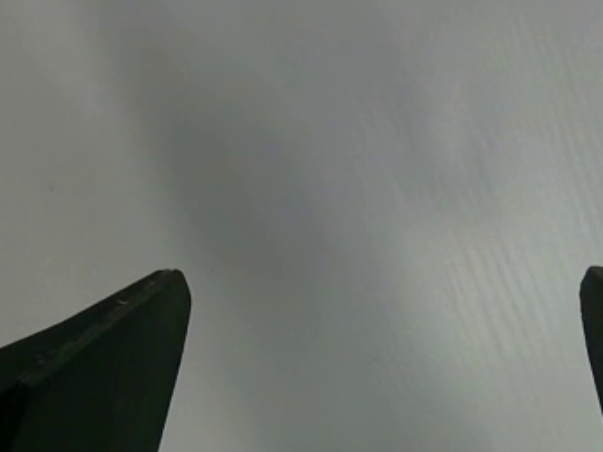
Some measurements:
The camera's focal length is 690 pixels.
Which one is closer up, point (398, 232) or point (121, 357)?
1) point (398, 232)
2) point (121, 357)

2) point (121, 357)

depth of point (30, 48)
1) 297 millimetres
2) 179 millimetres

1) 297 millimetres

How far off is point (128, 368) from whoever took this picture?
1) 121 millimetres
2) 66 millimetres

1) 121 millimetres

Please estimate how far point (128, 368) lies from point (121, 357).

4 millimetres

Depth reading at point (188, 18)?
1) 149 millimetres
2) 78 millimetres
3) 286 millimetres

3) 286 millimetres

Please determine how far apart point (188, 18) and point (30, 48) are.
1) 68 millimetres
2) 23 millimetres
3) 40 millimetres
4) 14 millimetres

1) 68 millimetres

